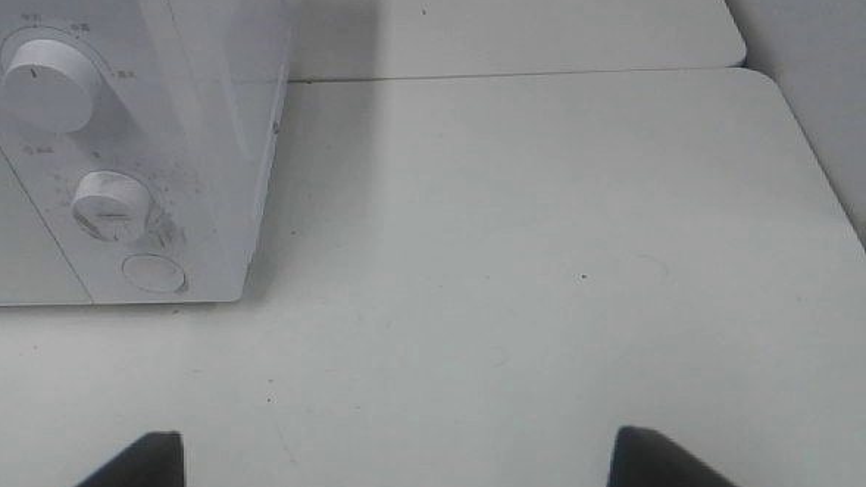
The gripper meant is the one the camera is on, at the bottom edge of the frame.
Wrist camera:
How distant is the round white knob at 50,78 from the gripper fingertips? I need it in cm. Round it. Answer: 26cm
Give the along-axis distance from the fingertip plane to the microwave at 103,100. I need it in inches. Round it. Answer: 10in
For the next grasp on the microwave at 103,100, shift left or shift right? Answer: left
